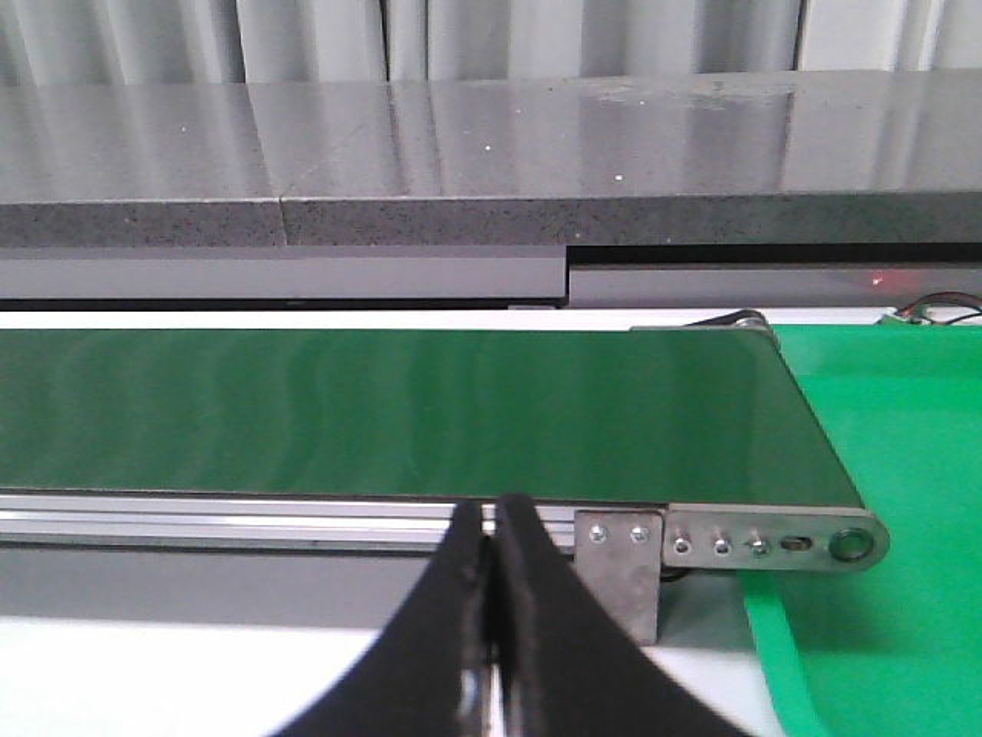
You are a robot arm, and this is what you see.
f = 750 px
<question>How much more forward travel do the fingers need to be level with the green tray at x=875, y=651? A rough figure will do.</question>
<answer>0.15 m</answer>
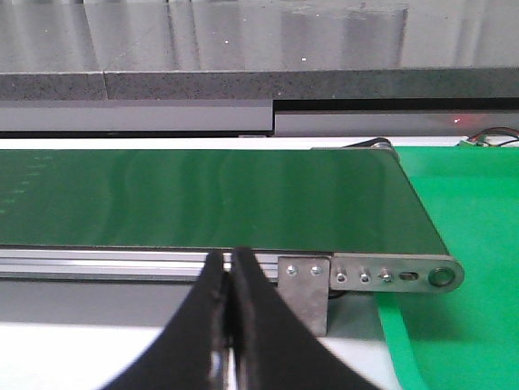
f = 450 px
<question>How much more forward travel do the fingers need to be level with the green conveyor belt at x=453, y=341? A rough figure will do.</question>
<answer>0.15 m</answer>
